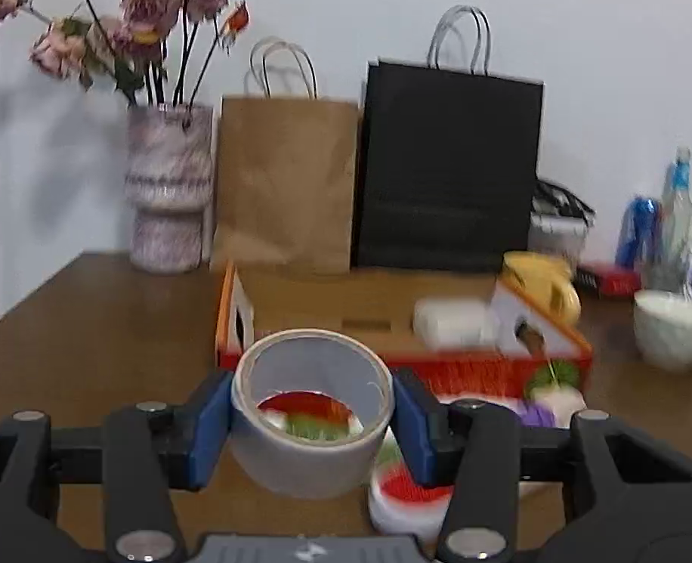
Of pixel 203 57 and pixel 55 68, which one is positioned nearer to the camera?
pixel 55 68

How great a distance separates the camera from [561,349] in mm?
502

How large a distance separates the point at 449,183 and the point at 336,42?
0.281 metres

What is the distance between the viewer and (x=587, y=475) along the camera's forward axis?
0.264 ft

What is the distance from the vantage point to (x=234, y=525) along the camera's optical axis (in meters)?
0.315

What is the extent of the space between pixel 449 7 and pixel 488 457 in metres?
0.876

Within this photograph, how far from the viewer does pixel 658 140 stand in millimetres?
911

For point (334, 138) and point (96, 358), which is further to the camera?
point (334, 138)

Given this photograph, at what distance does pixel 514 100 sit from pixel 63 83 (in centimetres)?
70.9

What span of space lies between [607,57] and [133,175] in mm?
805

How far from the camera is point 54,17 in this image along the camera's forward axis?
0.758 metres

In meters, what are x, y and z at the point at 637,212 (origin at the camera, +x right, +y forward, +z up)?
(0.522, 0.907, 0.114)

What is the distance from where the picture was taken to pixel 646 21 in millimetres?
844

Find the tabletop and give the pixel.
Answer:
(75, 320)

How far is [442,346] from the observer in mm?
622

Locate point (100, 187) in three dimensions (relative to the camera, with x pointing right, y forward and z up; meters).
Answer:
(-0.399, 0.853, 0.149)

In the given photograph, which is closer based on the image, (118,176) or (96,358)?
(96,358)

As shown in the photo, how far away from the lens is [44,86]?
2.608 ft
